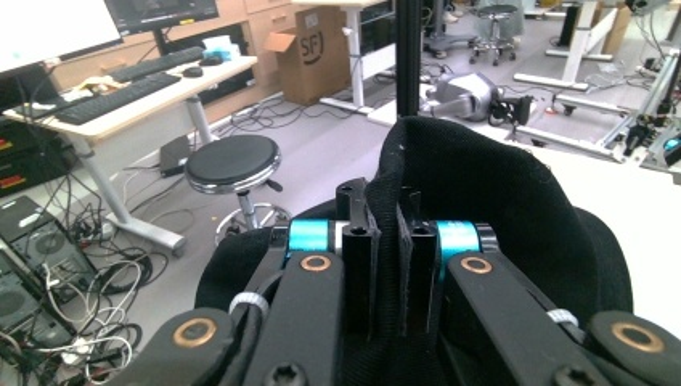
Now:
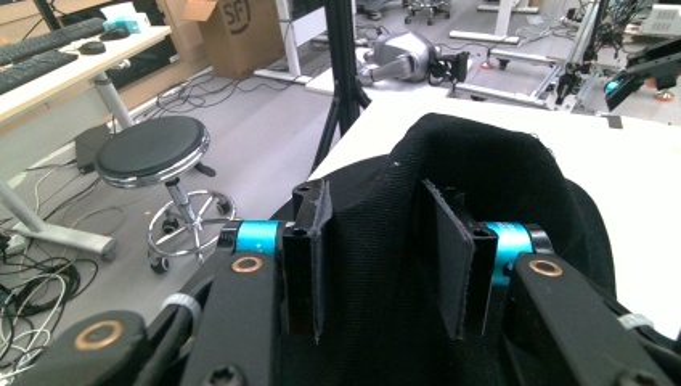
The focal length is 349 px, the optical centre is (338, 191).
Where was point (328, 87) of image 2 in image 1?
[389, 119]
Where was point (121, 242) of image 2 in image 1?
[190, 240]
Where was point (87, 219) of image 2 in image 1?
[163, 217]
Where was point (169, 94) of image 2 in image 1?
[242, 113]
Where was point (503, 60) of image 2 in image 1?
[569, 106]
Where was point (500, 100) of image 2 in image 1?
[562, 146]
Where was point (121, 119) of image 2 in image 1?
[202, 133]
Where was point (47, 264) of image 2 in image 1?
[127, 252]
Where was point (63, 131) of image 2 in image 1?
[156, 139]
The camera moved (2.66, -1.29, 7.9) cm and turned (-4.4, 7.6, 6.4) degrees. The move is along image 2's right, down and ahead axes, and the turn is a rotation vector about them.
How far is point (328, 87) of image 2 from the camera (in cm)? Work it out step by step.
Match in image 1: (389, 119)
Lens distortion: small
Without the rotation = (389, 119) rotated by (4.4, -7.6, -6.4) degrees = (333, 89)
Shift in x = 333 - 328 = 5 px, too small to triangulate
Depth by eye ≈ 212.7 cm
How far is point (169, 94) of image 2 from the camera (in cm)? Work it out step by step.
Match in image 1: (242, 113)
Lens distortion: small
Without the rotation = (242, 113) rotated by (4.4, -7.6, -6.4) degrees = (177, 94)
Shift in x = 177 - 169 = 8 px, too small to triangulate
Depth by eye ≈ 238.5 cm
